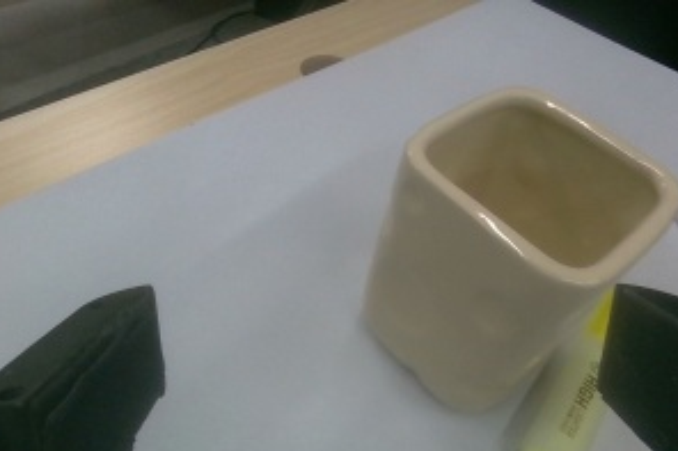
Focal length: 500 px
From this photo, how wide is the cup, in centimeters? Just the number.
7.8

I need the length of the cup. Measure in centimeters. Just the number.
12.5

